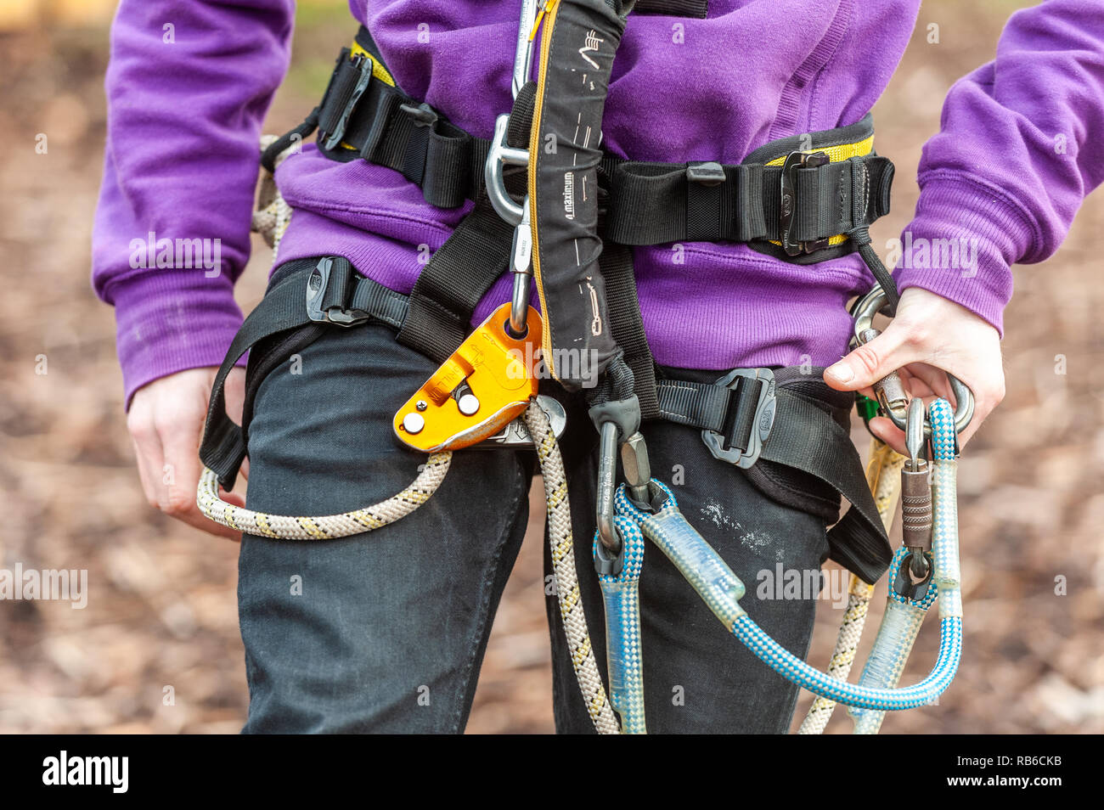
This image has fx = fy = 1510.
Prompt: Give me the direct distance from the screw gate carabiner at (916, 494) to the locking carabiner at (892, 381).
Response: 76 millimeters

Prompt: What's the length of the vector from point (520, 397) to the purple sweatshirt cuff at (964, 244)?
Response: 292 millimeters

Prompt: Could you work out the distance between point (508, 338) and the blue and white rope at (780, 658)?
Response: 244 millimeters

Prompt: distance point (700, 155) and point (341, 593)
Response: 336 millimeters

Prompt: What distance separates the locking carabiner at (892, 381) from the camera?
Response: 945 millimeters

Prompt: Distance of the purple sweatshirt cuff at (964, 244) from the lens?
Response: 931 millimeters

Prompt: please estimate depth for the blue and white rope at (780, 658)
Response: 859 millimeters

